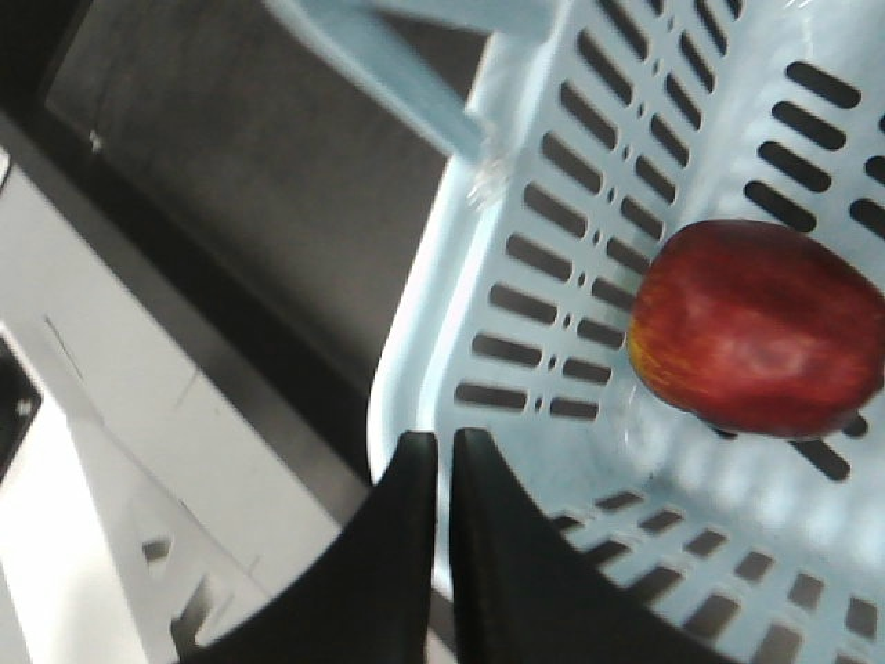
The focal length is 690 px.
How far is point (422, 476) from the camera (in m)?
0.099
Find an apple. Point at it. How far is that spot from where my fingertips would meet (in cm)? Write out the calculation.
Where the fingertips would meet: pixel (438, 487), depth ≈ 12.0 cm
Apple: pixel (754, 328), depth ≈ 21.2 cm
Forward = object depth - fingertip depth = 21.2 - 12.0 = 9.2 cm
Right of the fingertips ≈ 9.6 cm
Down from the fingertips ≈ -2.6 cm
Straight-line distance = √(forward² + right² + down²) = √(9.2² + 9.6² + (-2.6)²) = 13.5 cm
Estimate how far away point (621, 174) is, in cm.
24.1
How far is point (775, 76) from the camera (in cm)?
28.4
